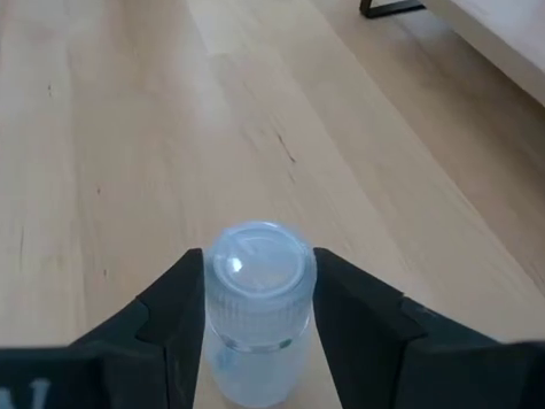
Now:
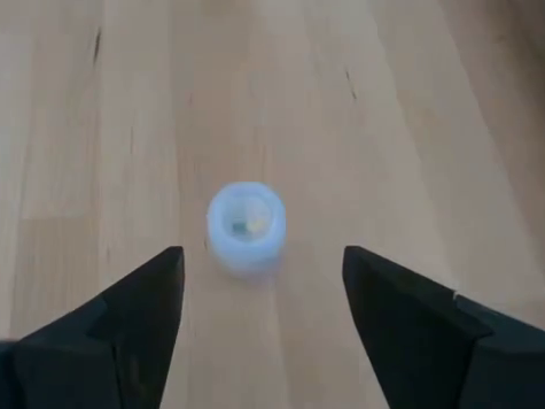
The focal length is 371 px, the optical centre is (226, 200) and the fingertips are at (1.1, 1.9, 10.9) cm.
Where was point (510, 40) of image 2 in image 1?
[437, 84]
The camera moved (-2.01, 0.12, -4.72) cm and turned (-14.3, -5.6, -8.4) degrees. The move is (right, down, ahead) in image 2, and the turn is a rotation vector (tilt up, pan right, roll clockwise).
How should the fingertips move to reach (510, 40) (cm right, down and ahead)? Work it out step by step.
Same point in image 1: (437, 84)
Lens distortion: small
Corrected for the turn = (437, 84) rotated by (14.3, 5.6, 8.4) degrees = (542, 2)
Disparity in y = 2 − 40 = -38 px
Pixels from centre = 2 − 200 = -198 px
Depth = (focal length × move down − pixels from centre × move ahead) ÷ disparity = (371 × 0.12 − (-198) × (-4.72)) ÷ (-38) = (44.52 − 934.56) ÷ (-38) = -890.04 ÷ (-38) = 23.4 cm
Right of the camera ≈ 18.2 cm
Down from the camera ≈ -10.2 cm
From the fingertips = (right, down, depth) − fingertips = (18.2, -10.2, 23.4) − (1.1, 1.9, 10.9) = (17.1, -12.1, 12.5) cm
Between the fingers? no
